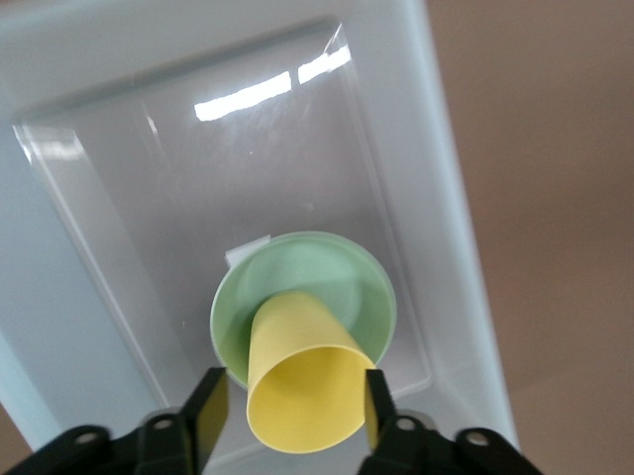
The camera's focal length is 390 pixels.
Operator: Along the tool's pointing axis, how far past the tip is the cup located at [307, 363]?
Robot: 8.3 centimeters
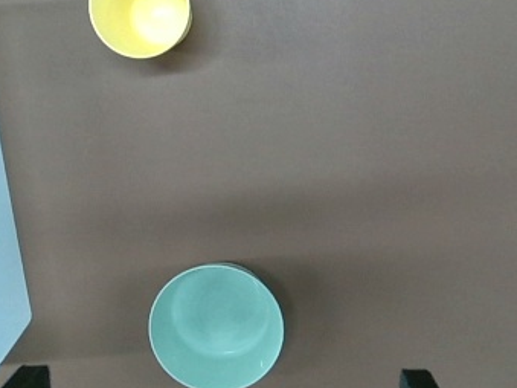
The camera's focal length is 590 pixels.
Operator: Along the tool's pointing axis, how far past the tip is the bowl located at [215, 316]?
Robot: 39.6 centimeters
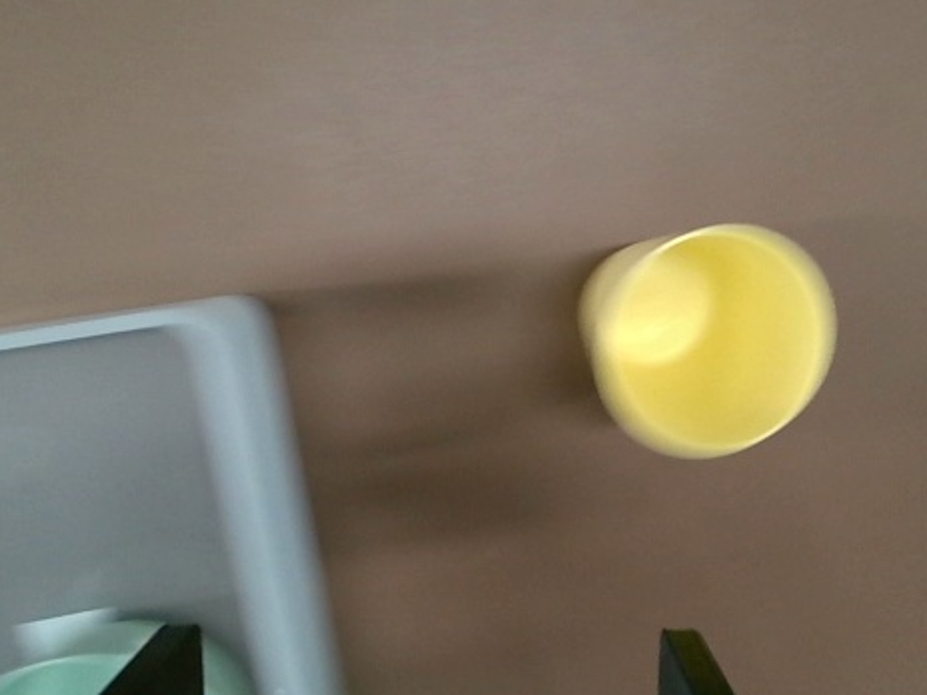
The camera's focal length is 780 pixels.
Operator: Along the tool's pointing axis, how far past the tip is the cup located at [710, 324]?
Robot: 17.9 centimeters
